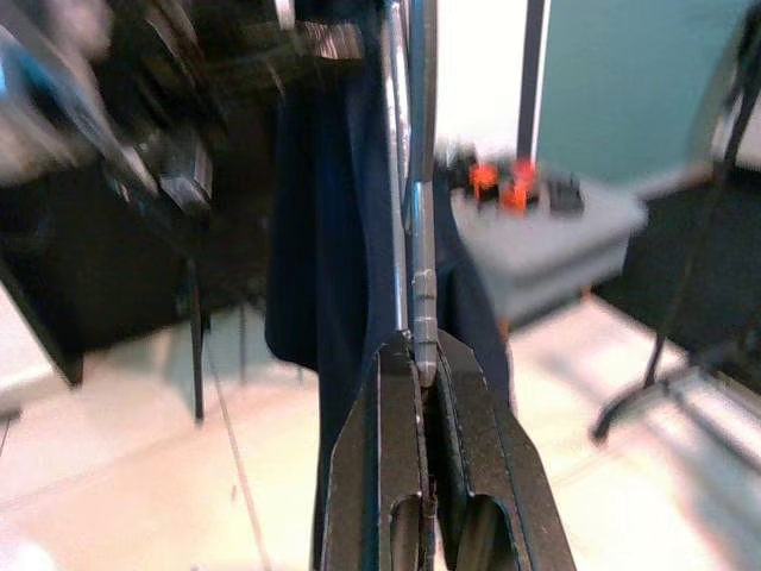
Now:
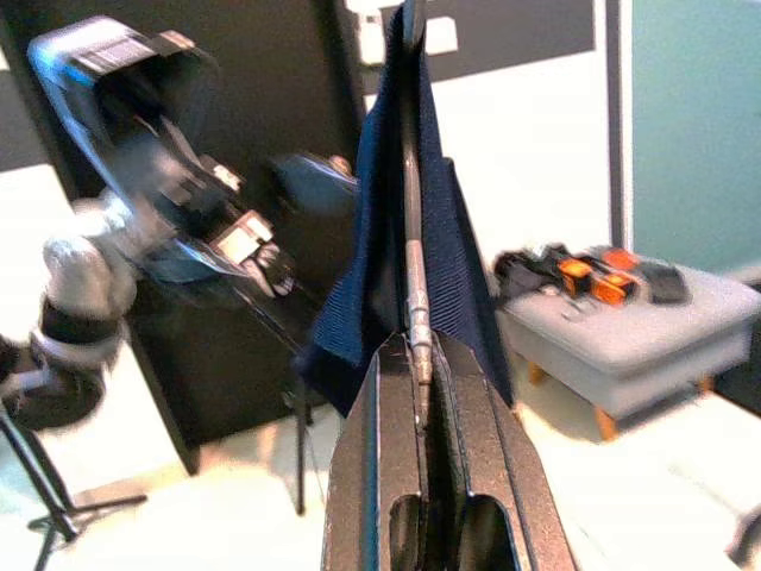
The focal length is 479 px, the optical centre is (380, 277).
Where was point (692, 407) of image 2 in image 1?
[573, 314]
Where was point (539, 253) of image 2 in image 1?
[451, 159]
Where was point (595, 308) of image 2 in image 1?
[499, 218]
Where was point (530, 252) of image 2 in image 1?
[444, 158]
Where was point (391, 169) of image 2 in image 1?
moved
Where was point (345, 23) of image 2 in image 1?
out of view
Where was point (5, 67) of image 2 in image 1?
out of view
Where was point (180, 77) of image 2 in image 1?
moved
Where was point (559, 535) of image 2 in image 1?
on the gripper
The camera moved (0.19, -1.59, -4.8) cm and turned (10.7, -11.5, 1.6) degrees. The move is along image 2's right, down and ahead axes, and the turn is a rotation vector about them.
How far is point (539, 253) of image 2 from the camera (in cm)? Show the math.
In image 1: (451, 159)
Lens distortion: small
Without the rotation = (451, 159) rotated by (-10.7, 11.5, -1.6) degrees = (548, 244)
Shift in x = 548 - 539 = 9 px, too small to triangulate
Estimated depth ~ 130.5 cm
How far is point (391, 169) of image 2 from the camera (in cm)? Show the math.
In image 1: it moved, so can't triangulate
Estimated depth ~ 13.1 cm
